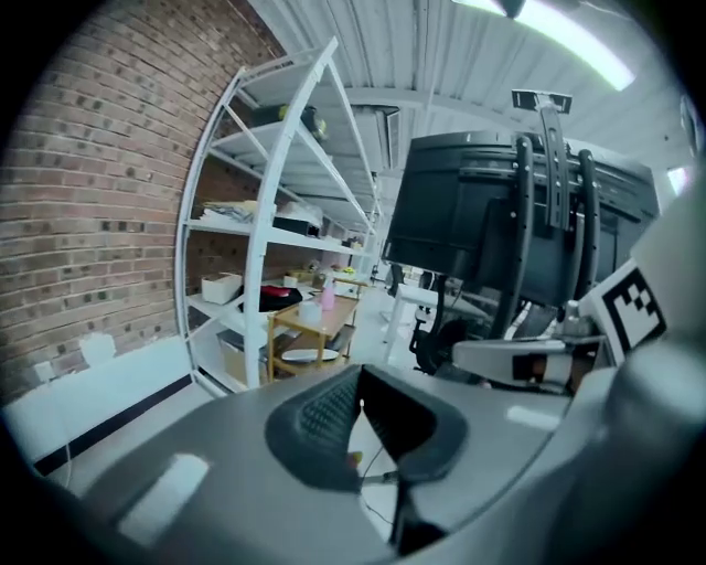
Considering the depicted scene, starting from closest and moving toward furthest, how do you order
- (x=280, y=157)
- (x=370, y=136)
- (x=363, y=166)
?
(x=280, y=157), (x=363, y=166), (x=370, y=136)

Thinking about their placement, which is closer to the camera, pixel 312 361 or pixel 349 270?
pixel 312 361

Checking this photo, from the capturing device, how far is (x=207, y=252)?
77.9 cm

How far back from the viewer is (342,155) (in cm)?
122.8

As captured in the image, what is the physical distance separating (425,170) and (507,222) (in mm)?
423

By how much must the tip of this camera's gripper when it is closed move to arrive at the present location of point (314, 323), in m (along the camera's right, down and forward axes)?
(-0.182, 0.116, 0.561)

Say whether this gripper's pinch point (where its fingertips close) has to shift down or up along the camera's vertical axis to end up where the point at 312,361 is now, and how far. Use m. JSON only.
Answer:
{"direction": "down", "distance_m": 0.308}

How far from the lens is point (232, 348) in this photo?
2.194 ft

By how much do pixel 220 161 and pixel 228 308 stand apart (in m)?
0.81

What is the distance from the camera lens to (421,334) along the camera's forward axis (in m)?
1.03

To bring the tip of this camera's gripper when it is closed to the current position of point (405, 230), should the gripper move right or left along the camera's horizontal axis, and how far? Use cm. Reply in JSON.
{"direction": "right", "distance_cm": 19.8}

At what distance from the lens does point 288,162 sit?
75.7cm

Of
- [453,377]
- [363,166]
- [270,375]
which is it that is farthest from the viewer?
[363,166]

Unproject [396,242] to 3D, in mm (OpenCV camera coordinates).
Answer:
(170, -176, 690)

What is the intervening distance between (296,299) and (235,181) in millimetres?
835

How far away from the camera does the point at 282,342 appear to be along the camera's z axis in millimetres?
825

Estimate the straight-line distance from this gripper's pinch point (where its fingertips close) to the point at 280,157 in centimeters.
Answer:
60.7

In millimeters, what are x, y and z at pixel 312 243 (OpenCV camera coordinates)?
(-221, -202, 810)

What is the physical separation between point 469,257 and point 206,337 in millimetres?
1328

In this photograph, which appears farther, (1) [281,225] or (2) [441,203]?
(1) [281,225]

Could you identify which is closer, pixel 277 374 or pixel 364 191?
pixel 277 374

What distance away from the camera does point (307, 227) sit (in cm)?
71.2

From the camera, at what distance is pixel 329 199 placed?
1325 millimetres

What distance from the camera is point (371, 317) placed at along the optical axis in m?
2.71

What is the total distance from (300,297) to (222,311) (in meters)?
0.45

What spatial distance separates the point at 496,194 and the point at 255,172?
4.198ft

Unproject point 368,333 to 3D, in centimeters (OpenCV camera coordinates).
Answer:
(15.9, 65.8, 210.8)
